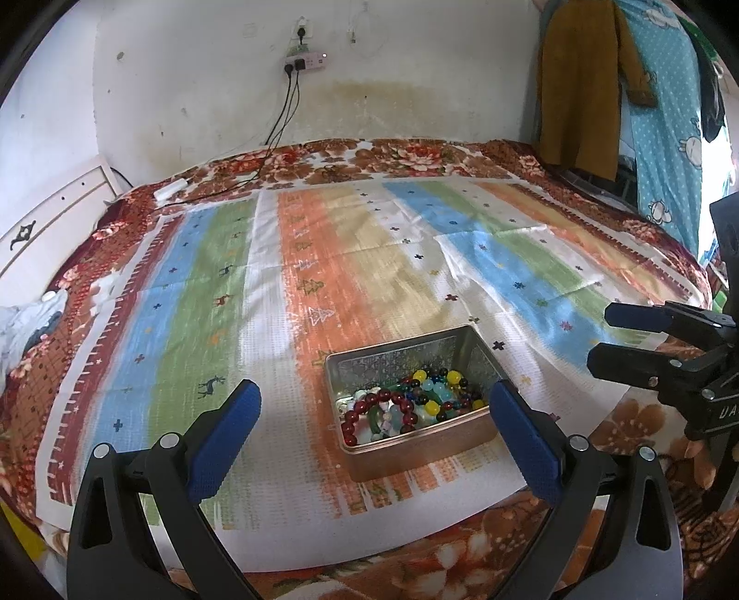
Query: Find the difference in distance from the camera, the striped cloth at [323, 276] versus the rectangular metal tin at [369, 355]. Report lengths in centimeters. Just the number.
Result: 19.9
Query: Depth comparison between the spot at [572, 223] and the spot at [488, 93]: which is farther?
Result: spot at [488, 93]
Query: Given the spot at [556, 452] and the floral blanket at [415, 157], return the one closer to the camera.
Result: spot at [556, 452]
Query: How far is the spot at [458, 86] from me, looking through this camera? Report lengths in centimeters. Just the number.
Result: 96.7
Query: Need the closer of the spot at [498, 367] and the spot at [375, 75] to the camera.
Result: spot at [498, 367]
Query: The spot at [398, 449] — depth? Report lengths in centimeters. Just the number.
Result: 17.9
